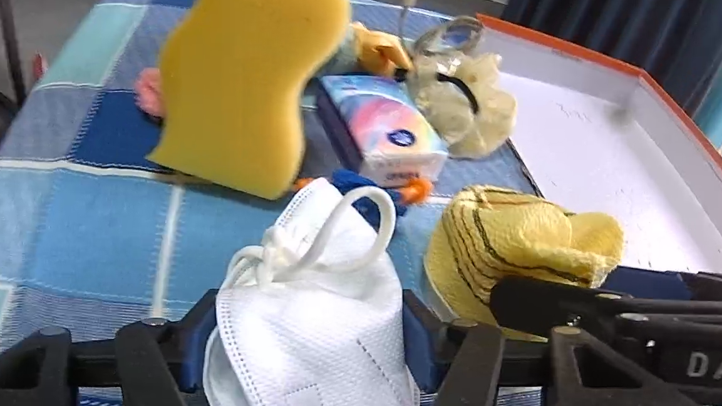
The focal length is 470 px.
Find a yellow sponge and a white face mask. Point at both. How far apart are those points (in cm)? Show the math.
Yellow sponge: pixel (244, 93), depth ≈ 17.9 cm
White face mask: pixel (313, 331), depth ≈ 11.9 cm
Difference across the image ≈ 8.0 cm
Depth difference = 17.9 - 11.9 = 6.0 cm
Distance = √(difference across the image² + depth difference²) = √(8.0² + 6.0²) = 10.0 cm
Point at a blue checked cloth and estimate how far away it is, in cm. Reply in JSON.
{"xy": [75, 193], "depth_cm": 18.7}
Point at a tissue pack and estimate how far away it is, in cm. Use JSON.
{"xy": [388, 137], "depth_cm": 21.9}
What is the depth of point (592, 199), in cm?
25.7
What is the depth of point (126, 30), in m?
0.30
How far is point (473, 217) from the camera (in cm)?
15.3
